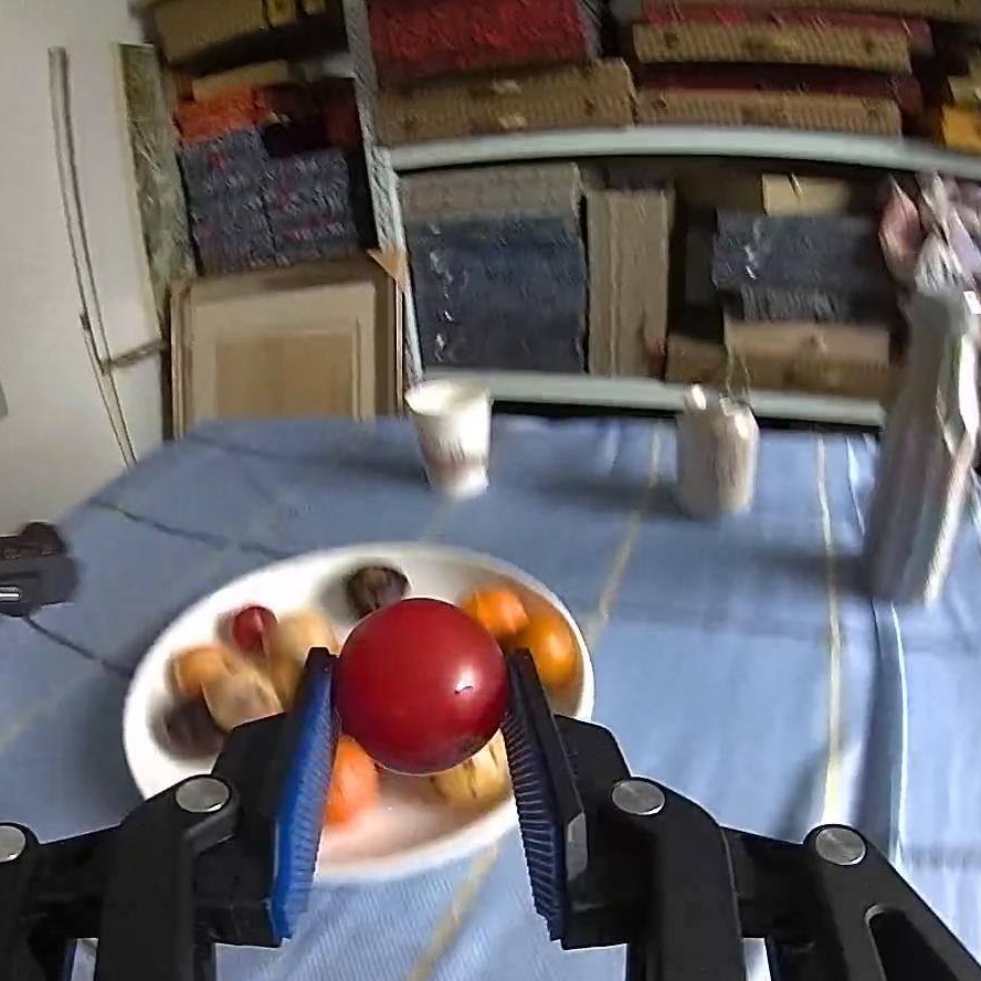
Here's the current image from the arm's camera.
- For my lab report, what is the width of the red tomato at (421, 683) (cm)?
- 3.0 cm.
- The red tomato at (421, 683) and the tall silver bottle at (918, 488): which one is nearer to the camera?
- The red tomato.
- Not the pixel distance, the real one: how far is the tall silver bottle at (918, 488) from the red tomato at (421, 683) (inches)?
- 15.6 in.
